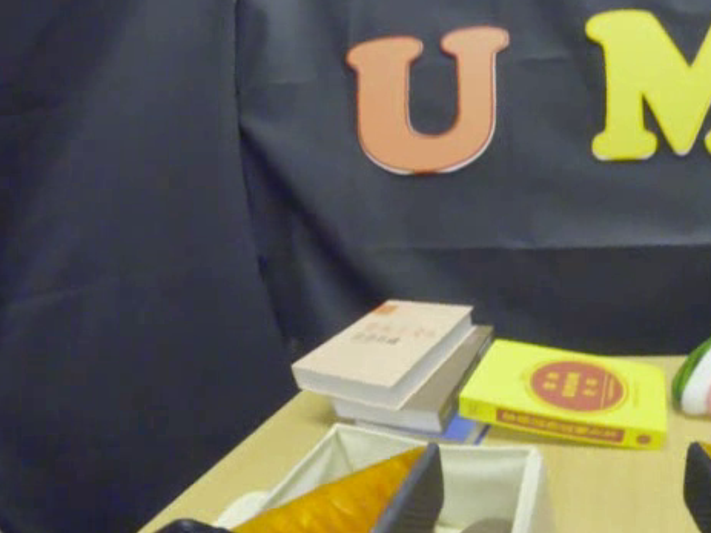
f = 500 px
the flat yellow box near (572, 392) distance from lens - 0.58 m
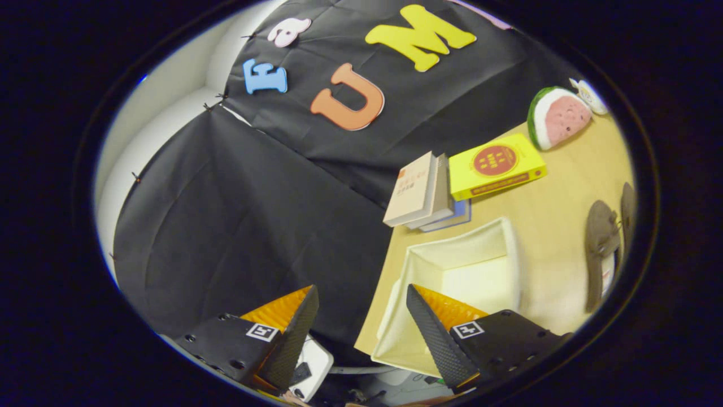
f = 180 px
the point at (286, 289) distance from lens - 0.78 m
